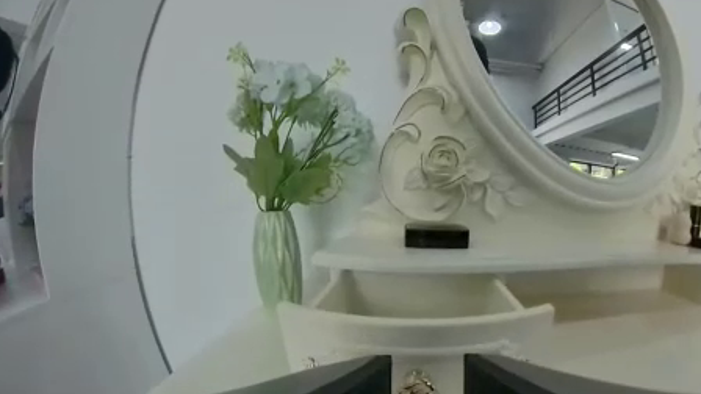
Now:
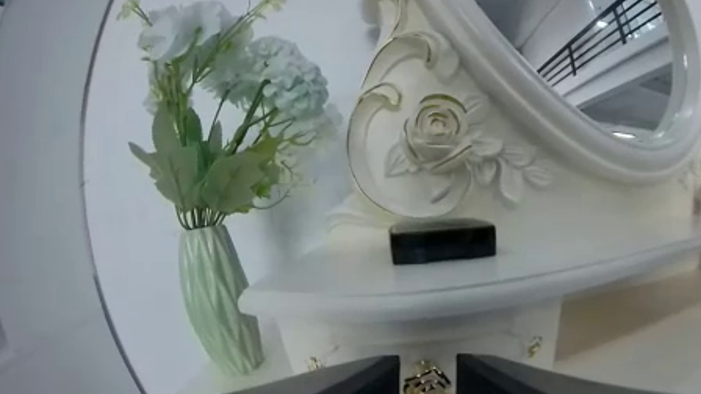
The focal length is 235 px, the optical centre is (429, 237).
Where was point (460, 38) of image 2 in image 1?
[467, 92]
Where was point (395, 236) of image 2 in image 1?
[408, 230]
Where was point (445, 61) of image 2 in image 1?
[454, 110]
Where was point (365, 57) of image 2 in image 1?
[396, 95]
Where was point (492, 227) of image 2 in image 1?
[466, 231]
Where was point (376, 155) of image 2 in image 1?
[399, 174]
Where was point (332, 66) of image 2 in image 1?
[372, 104]
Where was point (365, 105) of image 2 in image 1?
[394, 138]
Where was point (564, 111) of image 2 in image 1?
[538, 153]
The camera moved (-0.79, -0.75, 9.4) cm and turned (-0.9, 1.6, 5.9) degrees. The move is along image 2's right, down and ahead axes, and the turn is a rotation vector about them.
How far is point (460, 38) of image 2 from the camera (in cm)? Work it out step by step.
Match in image 1: (467, 92)
Lens distortion: too large to triangulate
Depth ≈ 18.6 cm
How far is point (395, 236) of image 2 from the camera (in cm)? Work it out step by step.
Match in image 1: (408, 230)
Lens distortion: small
Corrected for the turn = (408, 230) rotated by (0.9, -1.6, -5.9) degrees = (401, 229)
Disparity in y = 229 - 236 = -7 px, too small to triangulate
Depth ≈ 13.5 cm
